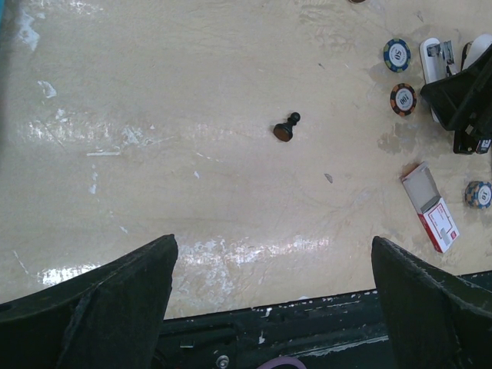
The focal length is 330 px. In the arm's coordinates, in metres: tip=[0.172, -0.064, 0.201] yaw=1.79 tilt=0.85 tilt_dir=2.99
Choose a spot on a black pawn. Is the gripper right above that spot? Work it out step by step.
Black pawn: pixel (283, 131)
Where the gripper would land: (205, 199)
Gap right in the image ≈ 0.076 m
Gap up in the image ≈ 0.069 m
Image right, in the arm's axes = (cos(yaw), sin(yaw)) = (cos(1.79), sin(1.79)) = (-0.217, 0.976)
Image up, in the arm's axes = (-sin(yaw), cos(yaw)) = (-0.976, -0.217)
Move = gap right · image right + gap up · image up = 0.076 · (-0.217, 0.976) + 0.069 · (-0.976, -0.217) = (-0.084, 0.059) m
New position = tip + move = (0.172, -0.064) + (-0.084, 0.059) = (0.088, -0.005) m
Distance to move = √((-0.084)² + 0.059²) = 0.103 m
Lined up (within 0.02 m)? 0.103 ≥ 0.02, so no
